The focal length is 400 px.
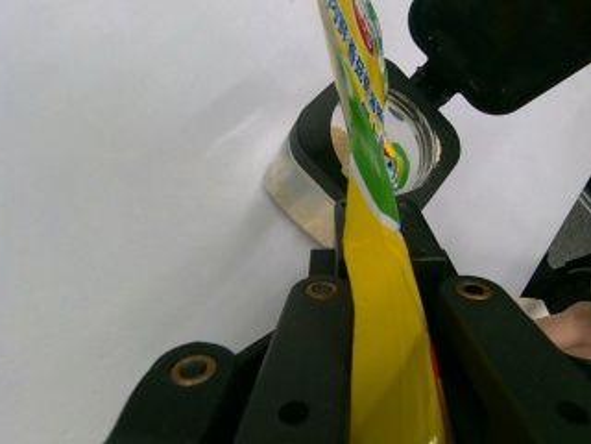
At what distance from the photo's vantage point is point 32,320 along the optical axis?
21.1 cm

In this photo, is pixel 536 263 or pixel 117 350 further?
pixel 536 263

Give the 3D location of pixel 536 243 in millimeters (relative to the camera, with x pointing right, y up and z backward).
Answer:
(196, -17, -308)

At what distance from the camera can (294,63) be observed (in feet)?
0.918

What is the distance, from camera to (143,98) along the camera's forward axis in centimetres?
24.7

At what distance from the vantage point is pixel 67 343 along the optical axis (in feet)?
0.698

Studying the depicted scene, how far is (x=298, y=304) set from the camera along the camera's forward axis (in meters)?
0.074

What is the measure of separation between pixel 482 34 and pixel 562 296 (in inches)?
11.31

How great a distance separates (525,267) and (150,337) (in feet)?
0.893

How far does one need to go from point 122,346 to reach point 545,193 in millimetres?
331

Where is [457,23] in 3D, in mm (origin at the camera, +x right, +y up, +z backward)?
(74, 91, -177)

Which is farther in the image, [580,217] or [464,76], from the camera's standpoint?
[580,217]

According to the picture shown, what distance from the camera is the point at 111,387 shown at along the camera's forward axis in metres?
0.214

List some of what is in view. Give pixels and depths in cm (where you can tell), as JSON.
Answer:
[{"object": "container", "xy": [318, 145], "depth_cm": 18.2}, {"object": "pouch", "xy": [385, 306]}]

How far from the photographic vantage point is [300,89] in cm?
27.7

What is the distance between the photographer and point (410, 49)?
31.0cm

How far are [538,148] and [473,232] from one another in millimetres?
107

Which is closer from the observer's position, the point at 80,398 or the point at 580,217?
the point at 80,398
